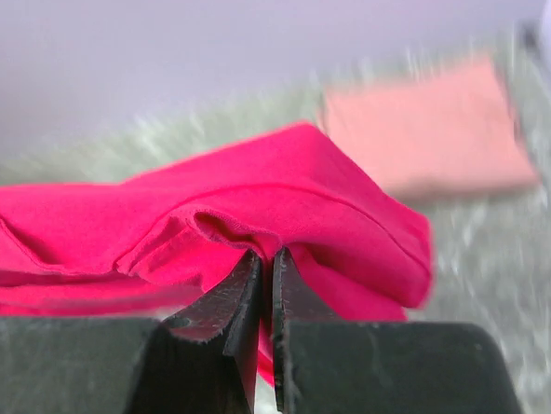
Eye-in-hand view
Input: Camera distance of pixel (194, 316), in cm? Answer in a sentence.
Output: From the lens, pixel (194, 316) is about 7.8 cm away.
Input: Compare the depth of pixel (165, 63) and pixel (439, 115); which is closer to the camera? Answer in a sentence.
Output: Between pixel (165, 63) and pixel (439, 115), the one that comes first in depth is pixel (439, 115).
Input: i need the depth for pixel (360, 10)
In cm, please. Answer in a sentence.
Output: Pixel (360, 10) sits 56.1 cm from the camera.
